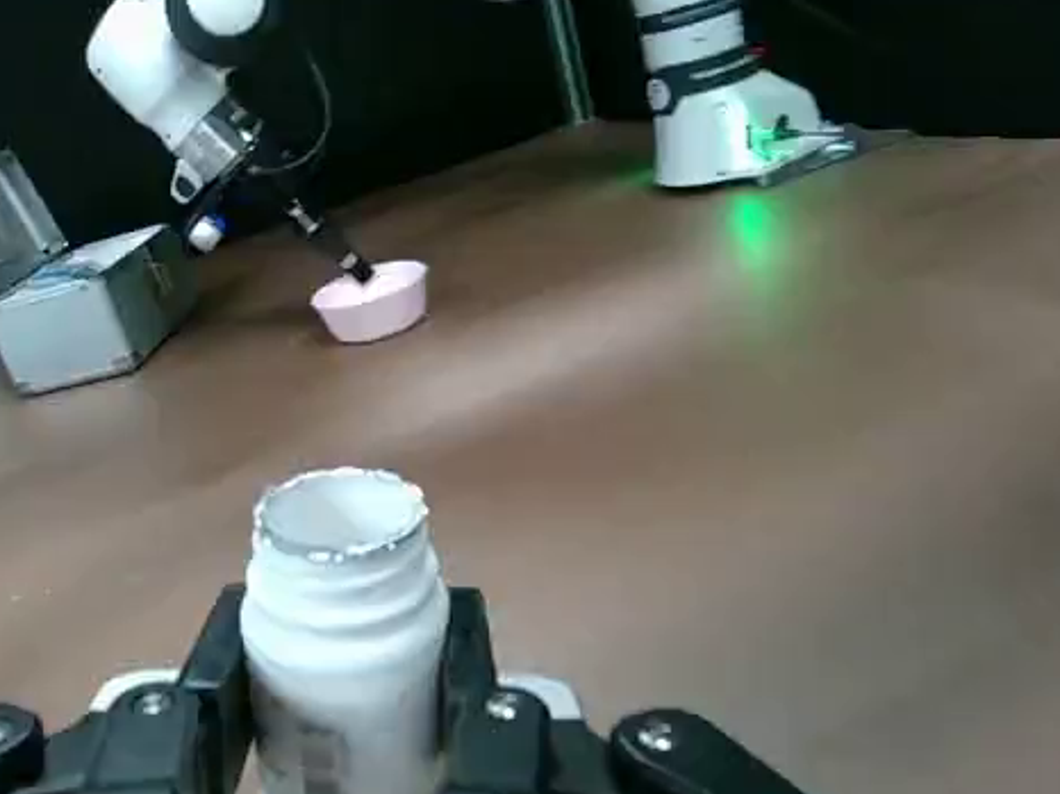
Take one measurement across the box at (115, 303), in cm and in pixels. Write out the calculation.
True size: about 27.6 cm
Edge pixels: (3, 358), (192, 267)
Apparent size = sqrt((192 - 3)^2 + (358 - 267)^2) = 210 px
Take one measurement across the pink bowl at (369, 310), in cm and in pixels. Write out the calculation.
True size: about 10.7 cm
Edge pixels: (323, 321), (423, 286)
Apparent size = sqrt((423 - 323)^2 + (321 - 286)^2) = 106 px
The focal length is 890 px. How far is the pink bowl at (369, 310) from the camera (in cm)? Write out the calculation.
Distance from the camera = focal length * true size / apparent size = 890 * 10.7 / 106 = 89.8 cm
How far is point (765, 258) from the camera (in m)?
0.782
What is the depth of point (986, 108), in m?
0.902
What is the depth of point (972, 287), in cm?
61.9
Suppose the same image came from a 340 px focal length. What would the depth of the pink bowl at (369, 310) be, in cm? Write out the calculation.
Distance from the camera = focal length * true size / apparent size = 340 * 10.7 / 106 = 34.3 cm
